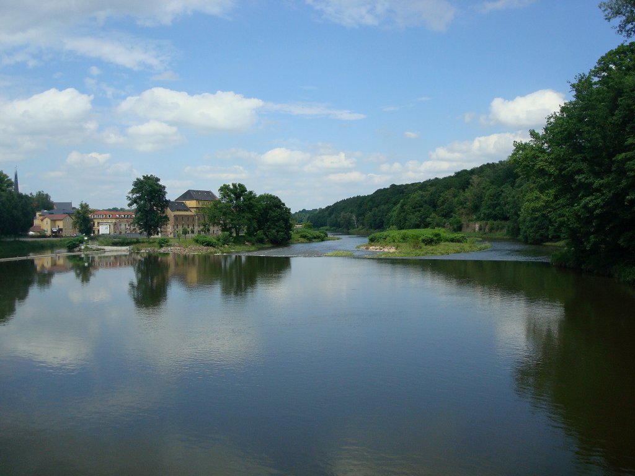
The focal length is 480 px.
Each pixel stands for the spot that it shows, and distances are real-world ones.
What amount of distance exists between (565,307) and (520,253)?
33263 mm

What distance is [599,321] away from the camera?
58.9 ft

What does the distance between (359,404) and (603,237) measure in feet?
77.9

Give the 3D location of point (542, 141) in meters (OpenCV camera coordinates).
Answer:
(15.65, -6.74, 33.00)

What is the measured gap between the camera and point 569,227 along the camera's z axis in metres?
31.8

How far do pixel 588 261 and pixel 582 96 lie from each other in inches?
456

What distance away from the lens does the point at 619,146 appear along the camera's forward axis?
2483 centimetres

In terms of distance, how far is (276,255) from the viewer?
5816 cm

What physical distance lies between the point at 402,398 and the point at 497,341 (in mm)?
5959

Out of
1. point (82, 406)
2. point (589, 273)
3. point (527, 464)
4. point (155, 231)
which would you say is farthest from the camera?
point (155, 231)

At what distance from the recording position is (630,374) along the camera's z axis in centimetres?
1220

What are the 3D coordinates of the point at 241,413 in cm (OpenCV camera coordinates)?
(-162, 375, 1014)

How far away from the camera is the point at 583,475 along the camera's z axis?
777cm

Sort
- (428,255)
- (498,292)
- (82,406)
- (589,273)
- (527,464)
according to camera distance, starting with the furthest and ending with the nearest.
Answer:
1. (428,255)
2. (589,273)
3. (498,292)
4. (82,406)
5. (527,464)

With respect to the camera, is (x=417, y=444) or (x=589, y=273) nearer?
(x=417, y=444)

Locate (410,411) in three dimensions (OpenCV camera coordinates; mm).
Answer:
(1995, 3718, 10156)

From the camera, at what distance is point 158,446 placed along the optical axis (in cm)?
884

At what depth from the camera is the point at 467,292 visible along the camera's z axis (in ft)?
84.0

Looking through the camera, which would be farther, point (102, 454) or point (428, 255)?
point (428, 255)

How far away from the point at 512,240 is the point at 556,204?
49673mm

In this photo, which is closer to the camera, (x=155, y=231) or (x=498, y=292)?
(x=498, y=292)

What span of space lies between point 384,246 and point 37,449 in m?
54.6

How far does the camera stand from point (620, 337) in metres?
15.7
